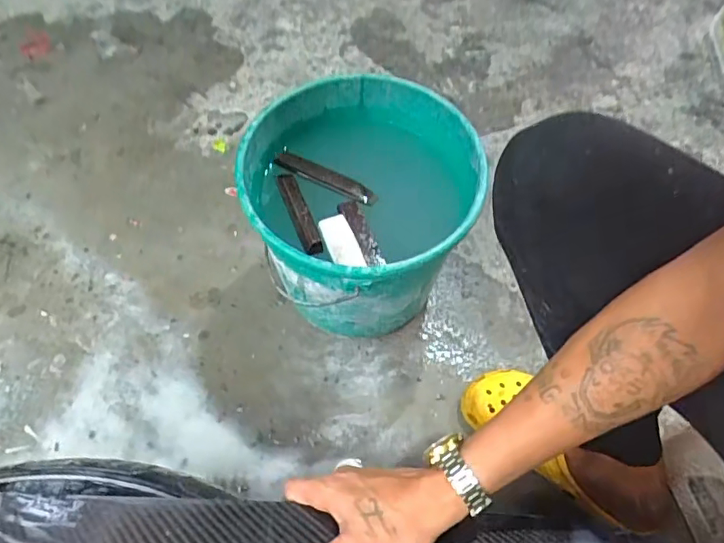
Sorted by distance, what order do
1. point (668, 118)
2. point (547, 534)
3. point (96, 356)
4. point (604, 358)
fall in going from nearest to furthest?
point (604, 358) → point (547, 534) → point (96, 356) → point (668, 118)

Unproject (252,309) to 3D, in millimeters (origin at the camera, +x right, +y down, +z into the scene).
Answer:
(-160, 55, 765)

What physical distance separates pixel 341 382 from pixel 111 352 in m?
0.325

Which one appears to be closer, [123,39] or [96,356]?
[96,356]

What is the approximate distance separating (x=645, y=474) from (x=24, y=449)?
74.2 centimetres

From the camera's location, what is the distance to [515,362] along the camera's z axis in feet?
2.459

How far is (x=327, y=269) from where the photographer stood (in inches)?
20.74

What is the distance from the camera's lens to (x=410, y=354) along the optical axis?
0.745m

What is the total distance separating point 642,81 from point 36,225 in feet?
3.778

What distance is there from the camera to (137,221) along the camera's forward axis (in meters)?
0.831

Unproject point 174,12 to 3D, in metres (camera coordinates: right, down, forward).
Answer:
(-0.365, -0.505, 1.021)

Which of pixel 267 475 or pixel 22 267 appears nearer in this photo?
pixel 267 475

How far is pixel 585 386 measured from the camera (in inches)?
13.91

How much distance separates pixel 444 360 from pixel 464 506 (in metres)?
0.383

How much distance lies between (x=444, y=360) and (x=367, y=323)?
0.138 m

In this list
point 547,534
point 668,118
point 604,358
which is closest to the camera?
point 604,358

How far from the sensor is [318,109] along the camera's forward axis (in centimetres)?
67.7

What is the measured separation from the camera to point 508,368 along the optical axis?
0.740 m

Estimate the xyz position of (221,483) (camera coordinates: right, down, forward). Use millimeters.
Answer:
(-178, 268, 661)

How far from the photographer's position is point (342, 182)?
65.5cm

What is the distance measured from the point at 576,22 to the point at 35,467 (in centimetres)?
129.0

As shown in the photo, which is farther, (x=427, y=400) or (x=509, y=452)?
(x=427, y=400)

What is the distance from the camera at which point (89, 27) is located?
99.7 cm
